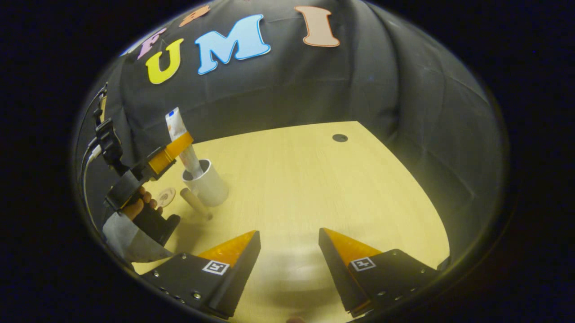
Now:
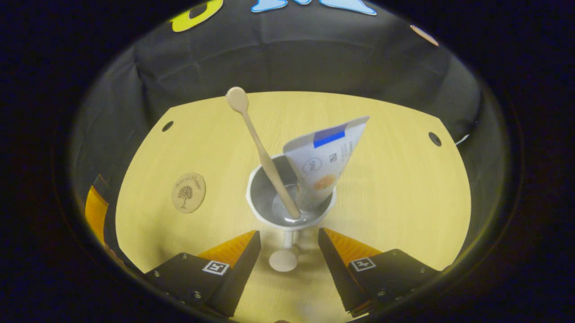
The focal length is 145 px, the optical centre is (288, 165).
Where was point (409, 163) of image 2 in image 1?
[298, 160]
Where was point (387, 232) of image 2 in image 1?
[272, 203]
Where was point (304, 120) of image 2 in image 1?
[230, 152]
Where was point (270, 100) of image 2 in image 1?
[215, 144]
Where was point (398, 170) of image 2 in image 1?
[286, 166]
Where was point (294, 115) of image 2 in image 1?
[226, 150]
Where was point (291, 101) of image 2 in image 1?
[227, 142]
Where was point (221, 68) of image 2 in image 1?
[187, 124]
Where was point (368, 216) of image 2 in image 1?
[256, 195]
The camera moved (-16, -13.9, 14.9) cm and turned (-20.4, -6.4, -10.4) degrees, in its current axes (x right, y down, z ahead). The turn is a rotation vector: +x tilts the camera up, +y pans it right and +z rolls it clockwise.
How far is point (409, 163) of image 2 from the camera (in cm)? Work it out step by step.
In image 1: (298, 160)
Lens distortion: too large to triangulate
Depth by eye ≈ 21.9 cm
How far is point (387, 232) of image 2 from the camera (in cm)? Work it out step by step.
In image 1: (272, 203)
Lens distortion: too large to triangulate
Depth by eye ≈ 16.2 cm
